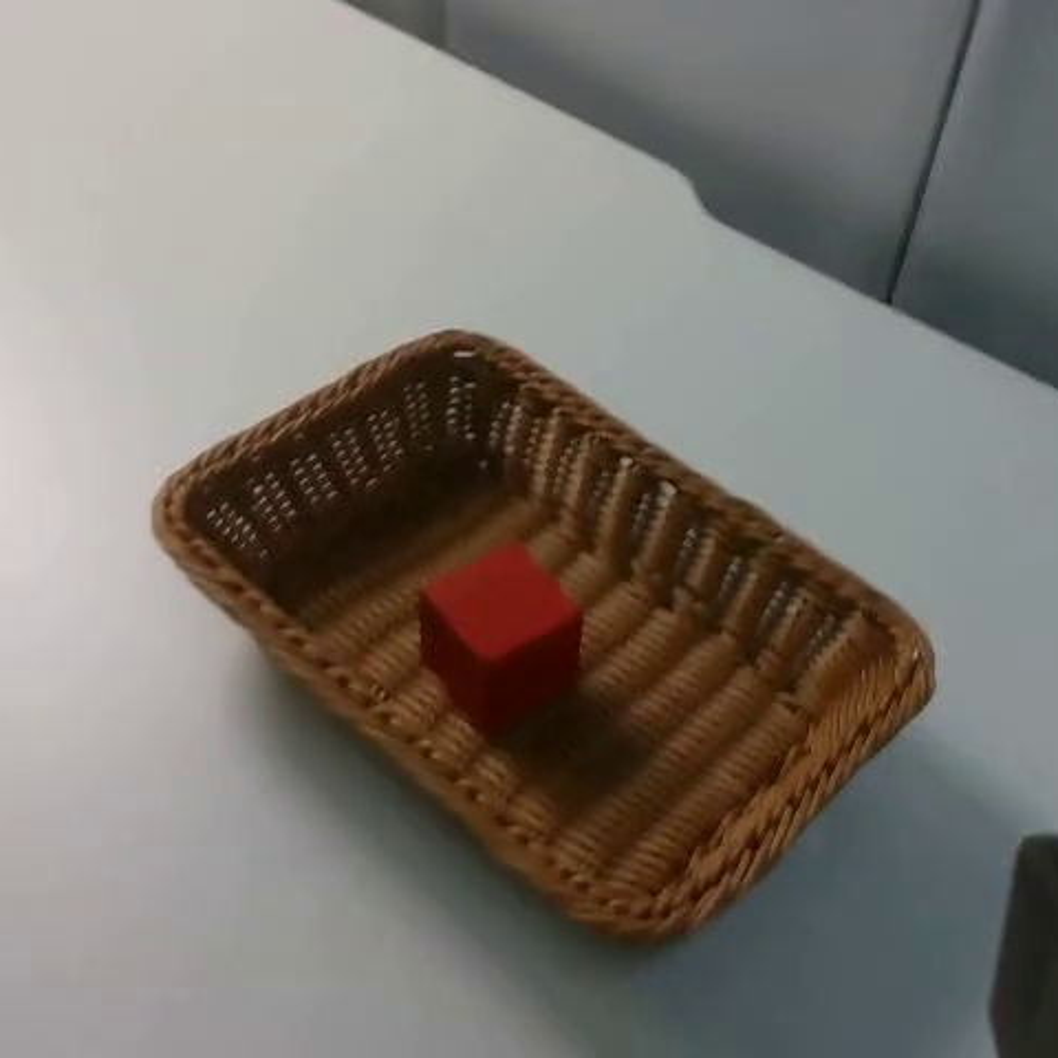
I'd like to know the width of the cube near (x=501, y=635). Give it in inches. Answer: roughly 2.6 in
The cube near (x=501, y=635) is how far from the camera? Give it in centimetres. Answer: roughly 53.4 cm
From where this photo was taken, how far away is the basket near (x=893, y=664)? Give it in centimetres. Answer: roughly 51.9 cm
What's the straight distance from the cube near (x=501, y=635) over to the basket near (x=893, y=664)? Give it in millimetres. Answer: roughly 154 mm
